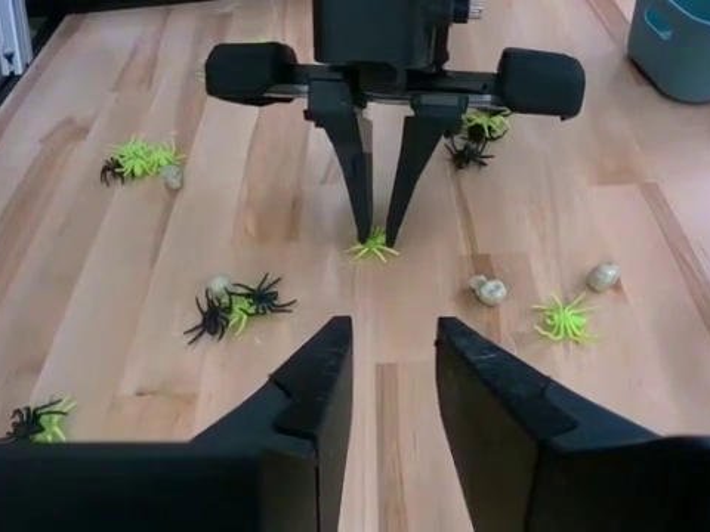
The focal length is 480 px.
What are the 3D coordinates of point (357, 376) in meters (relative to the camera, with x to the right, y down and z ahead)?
(0.001, 0.054, 0.235)

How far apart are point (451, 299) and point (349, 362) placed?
0.174 metres

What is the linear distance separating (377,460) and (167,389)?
110mm

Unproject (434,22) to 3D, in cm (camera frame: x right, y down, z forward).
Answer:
(3.1, -9.6, 18.8)

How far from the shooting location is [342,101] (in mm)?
240

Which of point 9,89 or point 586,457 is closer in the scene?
point 586,457

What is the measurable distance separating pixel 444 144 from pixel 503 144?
0.129 feet

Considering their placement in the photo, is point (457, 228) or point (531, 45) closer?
point (457, 228)

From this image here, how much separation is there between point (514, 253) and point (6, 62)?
0.480m

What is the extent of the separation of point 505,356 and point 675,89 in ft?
1.090

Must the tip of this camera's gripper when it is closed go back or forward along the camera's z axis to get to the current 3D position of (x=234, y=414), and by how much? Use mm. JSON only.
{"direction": "back", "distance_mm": 45}

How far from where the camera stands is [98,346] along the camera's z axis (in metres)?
0.259

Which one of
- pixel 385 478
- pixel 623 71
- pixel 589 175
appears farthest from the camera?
pixel 623 71

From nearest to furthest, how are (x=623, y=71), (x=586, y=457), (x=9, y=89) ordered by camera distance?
(x=586, y=457)
(x=623, y=71)
(x=9, y=89)

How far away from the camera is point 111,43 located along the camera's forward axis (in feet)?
1.503

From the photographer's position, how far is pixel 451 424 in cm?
9.4

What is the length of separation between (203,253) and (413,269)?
0.126 metres

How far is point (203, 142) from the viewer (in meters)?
0.354

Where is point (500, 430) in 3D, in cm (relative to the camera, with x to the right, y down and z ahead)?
(2.2, 2.5, 7.2)

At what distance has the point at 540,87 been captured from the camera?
0.217 meters

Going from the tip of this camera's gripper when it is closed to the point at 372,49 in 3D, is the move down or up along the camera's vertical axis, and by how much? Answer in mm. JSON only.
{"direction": "up", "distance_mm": 108}

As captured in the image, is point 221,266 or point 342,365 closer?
point 342,365

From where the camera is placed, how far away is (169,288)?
0.277 m

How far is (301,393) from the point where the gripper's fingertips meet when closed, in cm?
4.4

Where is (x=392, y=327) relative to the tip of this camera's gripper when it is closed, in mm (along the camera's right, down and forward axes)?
(8, 14, 140)

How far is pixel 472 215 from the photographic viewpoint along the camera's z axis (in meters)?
0.287

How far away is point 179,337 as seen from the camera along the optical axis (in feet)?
0.845
